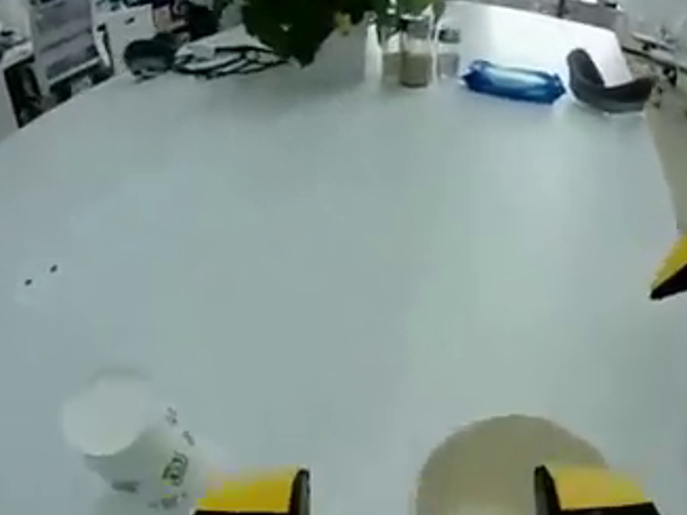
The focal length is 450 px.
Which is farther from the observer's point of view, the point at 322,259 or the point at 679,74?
the point at 679,74

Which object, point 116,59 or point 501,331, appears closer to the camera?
point 501,331

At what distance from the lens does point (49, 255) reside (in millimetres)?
422

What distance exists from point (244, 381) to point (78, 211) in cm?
35.3

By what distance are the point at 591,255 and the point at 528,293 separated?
94 millimetres

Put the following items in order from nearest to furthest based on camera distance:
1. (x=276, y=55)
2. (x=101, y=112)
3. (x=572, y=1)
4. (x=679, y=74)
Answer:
(x=101, y=112) → (x=276, y=55) → (x=572, y=1) → (x=679, y=74)

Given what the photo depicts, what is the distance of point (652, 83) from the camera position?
1.958ft

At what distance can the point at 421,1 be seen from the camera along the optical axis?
2.102 feet

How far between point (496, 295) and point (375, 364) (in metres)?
0.119

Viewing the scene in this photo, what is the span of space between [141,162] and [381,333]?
43.5cm

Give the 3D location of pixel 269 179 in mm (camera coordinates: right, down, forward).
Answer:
(-86, -88, 503)

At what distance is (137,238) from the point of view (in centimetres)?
43.1

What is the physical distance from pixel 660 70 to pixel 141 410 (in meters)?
4.713

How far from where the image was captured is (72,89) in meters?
2.335

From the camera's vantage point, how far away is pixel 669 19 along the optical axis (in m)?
3.473

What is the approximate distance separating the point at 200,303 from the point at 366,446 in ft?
0.601

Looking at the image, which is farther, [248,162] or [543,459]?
[248,162]

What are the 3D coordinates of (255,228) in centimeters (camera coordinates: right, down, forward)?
(-8.7, -2.9, 43.2)

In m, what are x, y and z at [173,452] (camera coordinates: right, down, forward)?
(-0.089, 0.096, 0.198)

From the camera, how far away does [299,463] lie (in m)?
0.249

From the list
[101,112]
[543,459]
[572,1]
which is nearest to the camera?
[543,459]

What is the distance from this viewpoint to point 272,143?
1.879 ft

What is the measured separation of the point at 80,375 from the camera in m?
0.302
